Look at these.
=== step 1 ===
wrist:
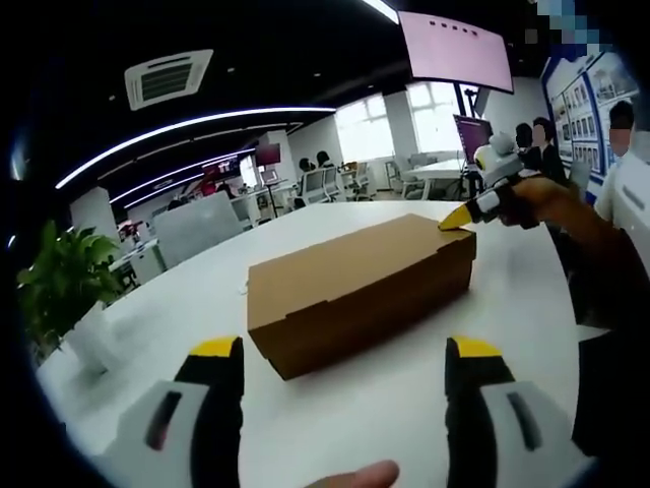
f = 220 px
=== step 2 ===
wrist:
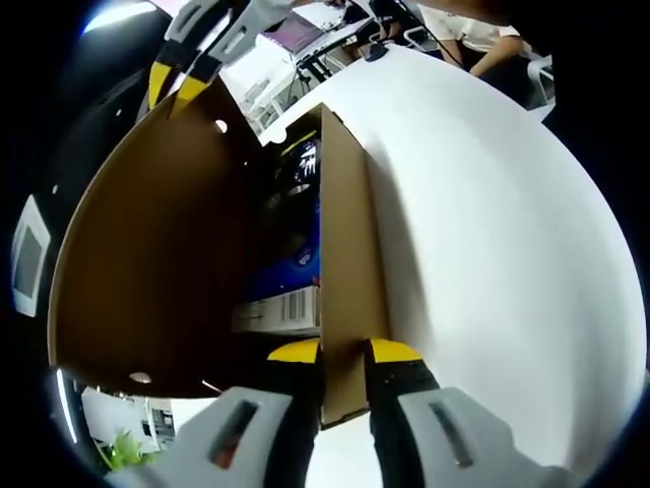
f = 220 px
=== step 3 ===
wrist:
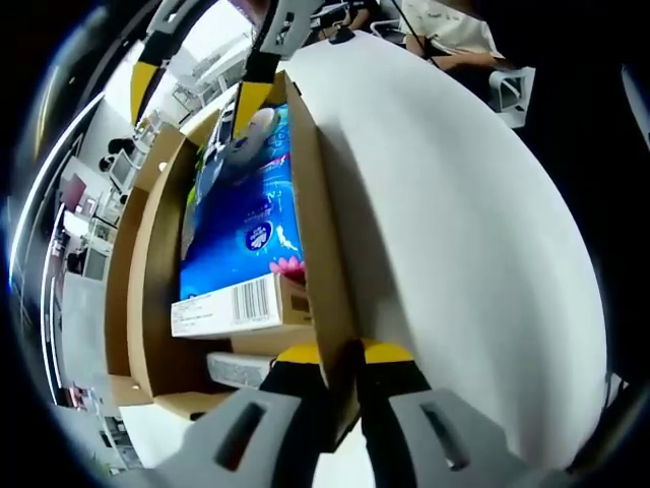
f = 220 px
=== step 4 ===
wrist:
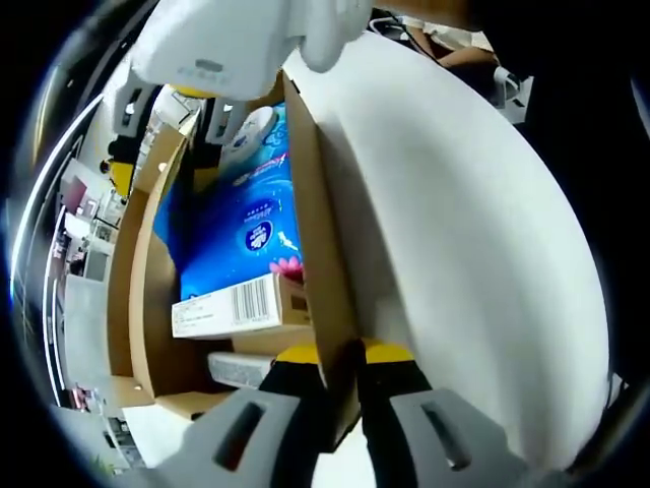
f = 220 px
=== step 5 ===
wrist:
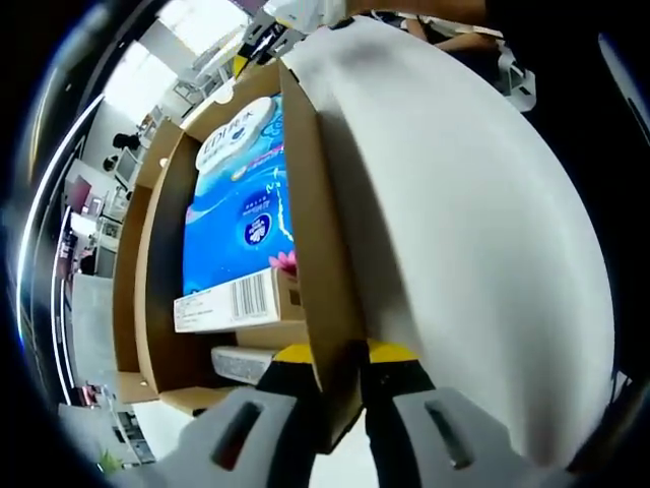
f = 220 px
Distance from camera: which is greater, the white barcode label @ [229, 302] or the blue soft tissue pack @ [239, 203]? The blue soft tissue pack
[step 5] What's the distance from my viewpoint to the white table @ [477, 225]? 0.13 meters
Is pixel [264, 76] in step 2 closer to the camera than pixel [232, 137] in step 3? No
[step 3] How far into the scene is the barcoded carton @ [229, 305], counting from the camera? 0.11 meters
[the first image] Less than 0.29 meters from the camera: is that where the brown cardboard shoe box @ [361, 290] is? Yes
